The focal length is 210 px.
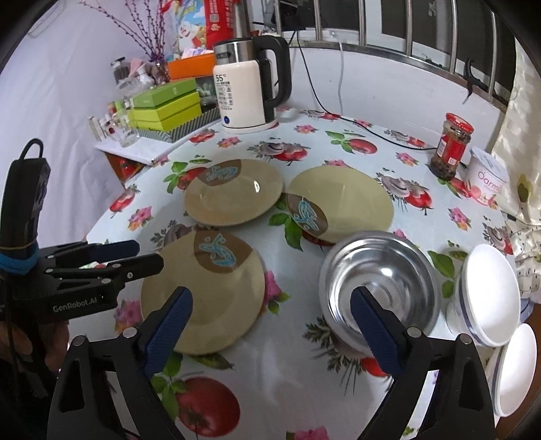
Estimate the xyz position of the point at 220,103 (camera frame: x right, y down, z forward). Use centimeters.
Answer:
(-11.6, -30.1, 41.8)

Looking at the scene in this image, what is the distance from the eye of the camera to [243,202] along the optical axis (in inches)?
11.66

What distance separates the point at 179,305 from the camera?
0.096 meters

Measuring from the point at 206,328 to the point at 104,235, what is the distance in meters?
0.276

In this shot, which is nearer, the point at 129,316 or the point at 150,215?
the point at 129,316

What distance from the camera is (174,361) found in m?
0.168

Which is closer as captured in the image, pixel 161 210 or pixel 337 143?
pixel 161 210

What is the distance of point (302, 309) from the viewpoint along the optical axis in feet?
0.649

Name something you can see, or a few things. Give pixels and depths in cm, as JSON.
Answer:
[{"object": "steel bowl", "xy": [379, 288], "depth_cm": 20.0}]

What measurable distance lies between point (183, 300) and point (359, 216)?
9.47 inches

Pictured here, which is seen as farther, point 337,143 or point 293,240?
point 337,143

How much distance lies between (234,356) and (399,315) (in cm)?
17.3

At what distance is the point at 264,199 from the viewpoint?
0.285 m

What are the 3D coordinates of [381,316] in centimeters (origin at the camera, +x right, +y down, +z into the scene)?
(5.2, 4.0, 8.1)

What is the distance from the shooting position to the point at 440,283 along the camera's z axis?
0.619ft

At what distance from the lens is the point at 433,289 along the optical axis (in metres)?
0.153

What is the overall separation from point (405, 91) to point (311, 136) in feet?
1.189

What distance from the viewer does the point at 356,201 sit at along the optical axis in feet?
0.908
